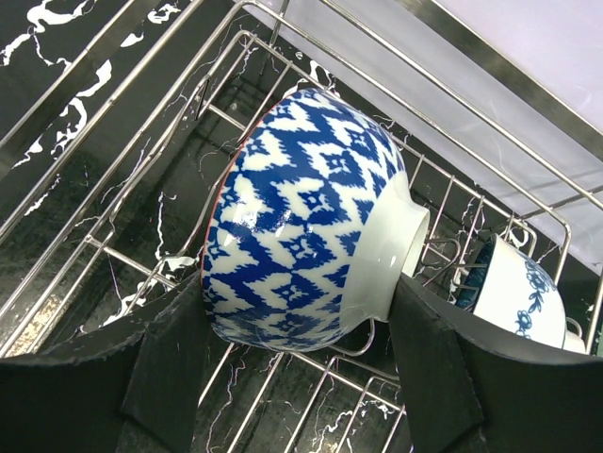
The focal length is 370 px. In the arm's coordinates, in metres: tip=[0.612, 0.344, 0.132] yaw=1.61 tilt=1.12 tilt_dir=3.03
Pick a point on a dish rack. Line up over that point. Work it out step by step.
Dish rack: pixel (163, 102)
Spot straight below the gripper: (300, 278)
Gap right in the picture: about -0.064 m
Gap up in the picture: about 0.104 m
Picture right, in the arm's axes = (cos(yaw), sin(yaw)) = (cos(1.61), sin(1.61)) = (-0.039, 0.999)
Picture up, in the arm's axes = (-sin(yaw), cos(yaw)) = (-0.999, -0.039)
Move = gap right * picture right + gap up * picture up = -0.064 * (-0.039, 0.999) + 0.104 * (-0.999, -0.039) = (-0.101, -0.068) m
New position = tip + move = (0.612, 0.344) + (-0.101, -0.068) = (0.511, 0.276) m
Length of the move = sqrt((-0.101)^2 + (-0.068)^2) = 0.122 m
Lined up before the move (within 0.02 m)? 0.122 >= 0.02, so no
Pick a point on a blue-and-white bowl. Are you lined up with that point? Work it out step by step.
Blue-and-white bowl: pixel (311, 217)
Spot straight below the gripper: (300, 278)
Gap right in the picture: about -0.008 m (measured parallel to the ground, though from here the point appears right of the landing spot)
Gap up in the picture: about 0.013 m
Picture right, in the arm's axes = (cos(yaw), sin(yaw)) = (cos(1.61), sin(1.61)) = (-0.039, 0.999)
Picture up, in the arm's axes = (-sin(yaw), cos(yaw)) = (-0.999, -0.039)
Move = gap right * picture right + gap up * picture up = -0.008 * (-0.039, 0.999) + 0.013 * (-0.999, -0.039) = (-0.013, -0.008) m
New position = tip + move = (0.612, 0.344) + (-0.013, -0.008) = (0.599, 0.336) m
Length of the move = sqrt((-0.013)^2 + (-0.008)^2) = 0.015 m
Lined up (within 0.02 m)? 0.015 < 0.02, so yes
